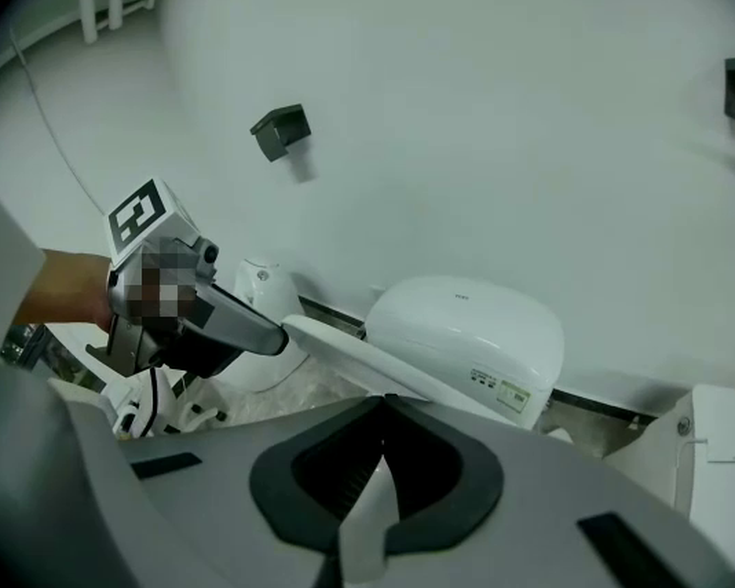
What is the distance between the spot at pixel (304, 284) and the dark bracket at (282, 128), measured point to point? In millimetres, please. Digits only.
957
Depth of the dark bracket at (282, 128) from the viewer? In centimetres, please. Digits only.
49.6
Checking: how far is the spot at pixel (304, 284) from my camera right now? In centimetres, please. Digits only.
134.3
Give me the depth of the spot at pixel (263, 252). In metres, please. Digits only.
1.408
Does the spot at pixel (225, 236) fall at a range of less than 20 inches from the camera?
No
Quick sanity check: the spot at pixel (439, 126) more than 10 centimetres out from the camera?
Yes
